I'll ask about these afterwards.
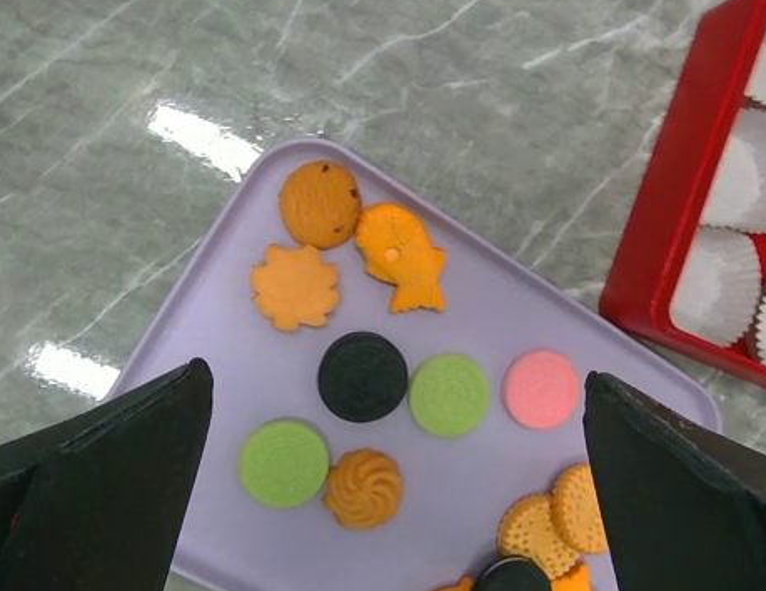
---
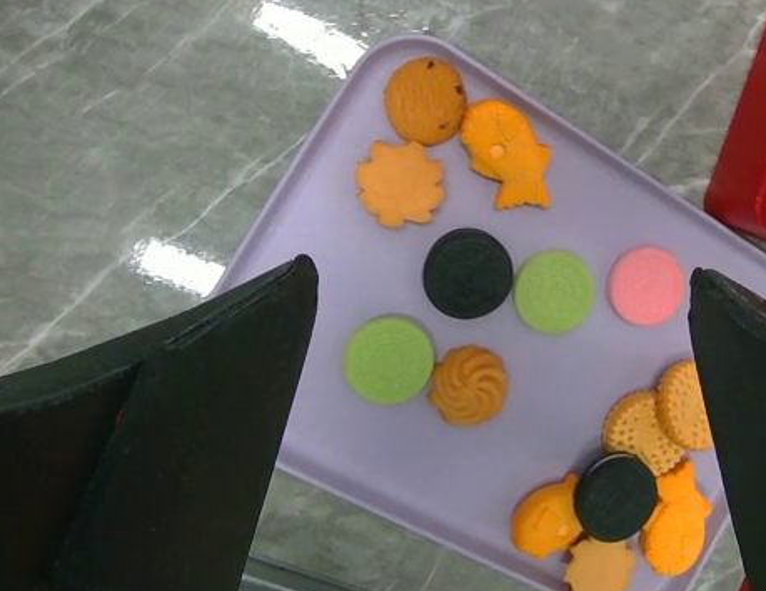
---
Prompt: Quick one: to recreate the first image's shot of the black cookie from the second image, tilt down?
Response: no

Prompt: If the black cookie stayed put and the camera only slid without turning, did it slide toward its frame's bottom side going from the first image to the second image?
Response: yes

